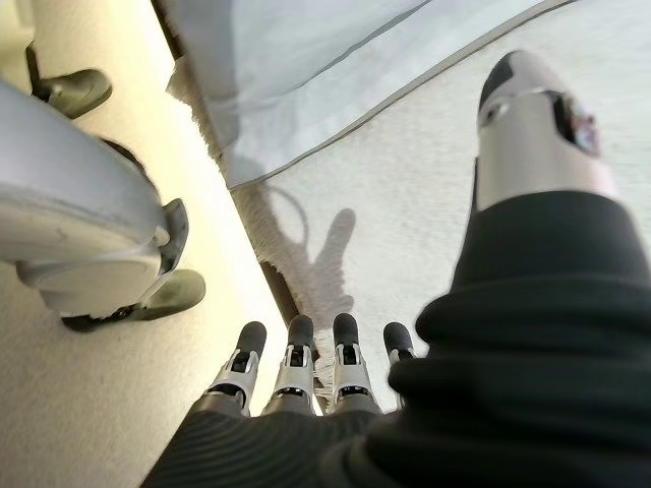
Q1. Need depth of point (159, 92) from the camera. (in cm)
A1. Roughly 55.5 cm.

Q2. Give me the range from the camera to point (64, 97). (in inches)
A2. Roughly 20.9 in.

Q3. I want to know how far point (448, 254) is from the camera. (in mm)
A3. Roughly 253 mm.

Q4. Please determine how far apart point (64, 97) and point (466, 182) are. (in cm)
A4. Roughly 65.3 cm.

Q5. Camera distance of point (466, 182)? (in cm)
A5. Roughly 24.6 cm.

